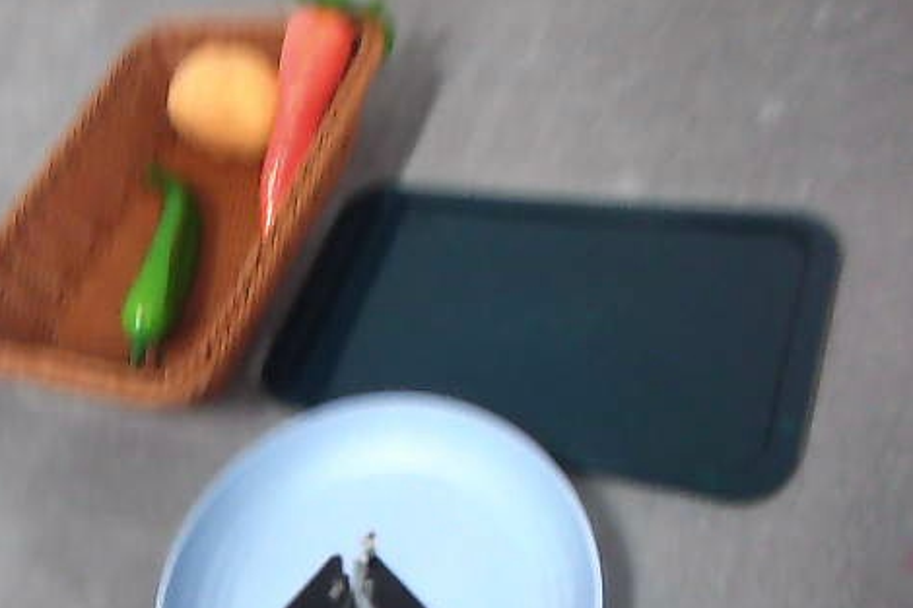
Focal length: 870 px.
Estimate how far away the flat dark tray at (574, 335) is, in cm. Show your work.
Actual span: about 27.1 cm
Edge pixels: (310, 267), (820, 369)
Span in the image = sqrt((820 - 310)^2 + (369 - 267)^2) = 520 px
Distance from the camera = focal length * actual span / span in the image = 870 * 27.1 / 520 = 45.3 cm
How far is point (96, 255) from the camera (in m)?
0.57
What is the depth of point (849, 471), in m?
0.37
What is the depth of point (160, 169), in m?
0.59
